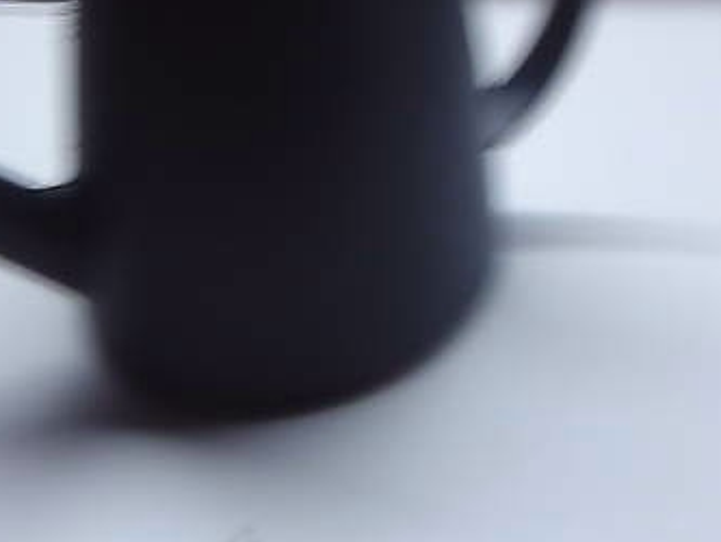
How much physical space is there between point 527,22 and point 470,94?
0.787 ft

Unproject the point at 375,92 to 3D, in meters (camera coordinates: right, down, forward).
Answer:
(0.004, -0.048, 0.263)

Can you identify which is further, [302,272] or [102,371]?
[102,371]

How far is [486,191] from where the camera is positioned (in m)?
0.32

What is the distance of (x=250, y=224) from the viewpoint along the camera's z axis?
27.0cm

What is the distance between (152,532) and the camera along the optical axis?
0.886 feet

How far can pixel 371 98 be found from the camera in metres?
0.26

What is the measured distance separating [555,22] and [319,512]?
182mm

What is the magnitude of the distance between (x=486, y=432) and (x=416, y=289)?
0.150ft

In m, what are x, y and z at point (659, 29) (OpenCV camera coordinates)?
(0.148, -0.120, 0.494)

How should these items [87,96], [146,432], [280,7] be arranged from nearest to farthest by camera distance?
[280,7] < [87,96] < [146,432]

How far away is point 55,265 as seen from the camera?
0.29 m

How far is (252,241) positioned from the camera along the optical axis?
0.893 feet

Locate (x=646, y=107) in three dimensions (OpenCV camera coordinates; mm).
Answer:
(124, -71, 434)

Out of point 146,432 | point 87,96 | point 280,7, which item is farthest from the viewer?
point 146,432

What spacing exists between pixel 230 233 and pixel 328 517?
0.266 ft

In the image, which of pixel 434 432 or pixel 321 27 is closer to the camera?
pixel 321 27

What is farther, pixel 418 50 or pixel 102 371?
pixel 102 371

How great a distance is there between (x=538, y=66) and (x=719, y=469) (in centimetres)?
14.6

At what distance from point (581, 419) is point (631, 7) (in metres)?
0.29

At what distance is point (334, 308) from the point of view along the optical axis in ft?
0.94

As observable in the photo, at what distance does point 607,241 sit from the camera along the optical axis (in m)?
0.36

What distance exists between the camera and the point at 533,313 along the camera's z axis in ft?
1.09
